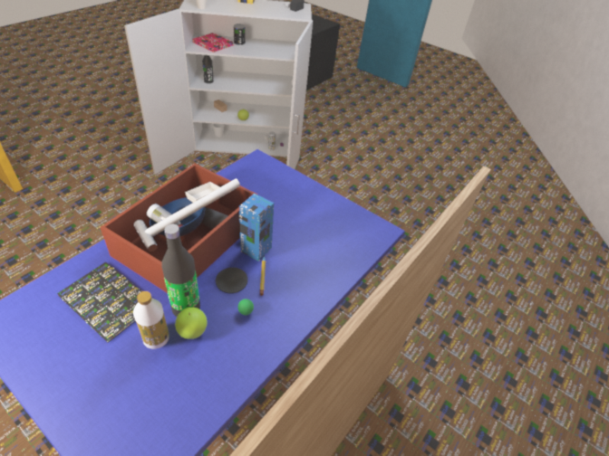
How far is the box at 256,226 located from the bottle at 150,321? Measure in centimeters. Number only.
=> 37.7
Check which of the bottle at 150,321 and the book at 103,300 is farther from the camera.
=> book
Looking at this photo, what's the depth of the ball at 246,307? Measure in centimeters. Number only.
=> 110.9
how far away is the surface at 91,240 from the camera in this shot
Measure in centimeters. Number only.
=> 236.8
Say the depth of the surface at 360,354. Measure in centimeters. Number only.
=> 94.0
Compare the depth of the surface at 42,255 and the box at 256,226; which is closer to the camera?
=> box at 256,226
Find which of the surface at 198,177 and the surface at 387,267 lies farther from the camera.
=> surface at 387,267
